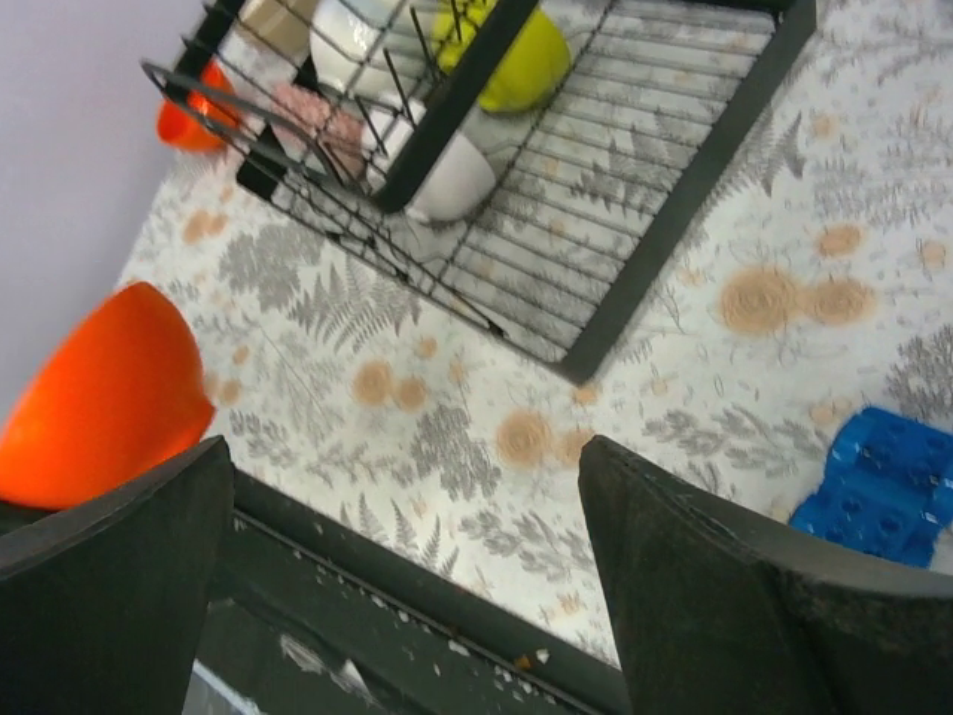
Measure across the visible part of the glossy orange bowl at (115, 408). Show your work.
True size: about 9.4 cm
Opposite edges: (17, 504), (189, 333)
Size in the image = sqrt((189 - 17)^2 + (504 - 333)^2) = 243 px
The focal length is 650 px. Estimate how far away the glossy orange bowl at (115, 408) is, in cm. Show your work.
Depth = focal length * true size / size in the image = 650 * 9.4 / 243 = 25.1 cm
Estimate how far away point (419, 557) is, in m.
0.47
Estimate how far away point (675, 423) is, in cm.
39.6
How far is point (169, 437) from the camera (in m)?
0.27
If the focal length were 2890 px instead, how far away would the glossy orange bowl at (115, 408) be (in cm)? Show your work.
Depth = focal length * true size / size in the image = 2890 * 9.4 / 243 = 111.8 cm
